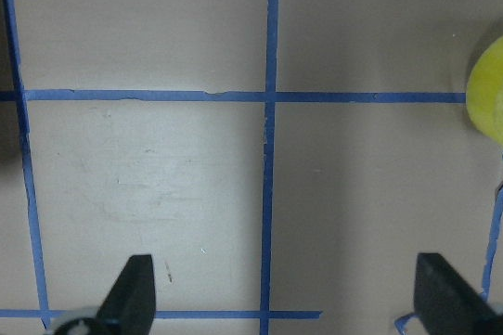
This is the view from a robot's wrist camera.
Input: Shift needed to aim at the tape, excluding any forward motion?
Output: Right: 0.195 metres; up: 0.065 metres
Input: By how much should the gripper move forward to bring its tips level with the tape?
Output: About 0.235 metres
